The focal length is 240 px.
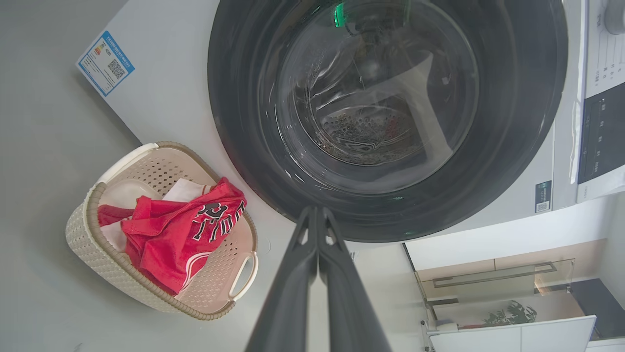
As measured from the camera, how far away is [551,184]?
12.55 inches

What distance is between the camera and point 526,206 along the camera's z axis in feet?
1.12

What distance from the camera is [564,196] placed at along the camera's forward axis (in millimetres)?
326
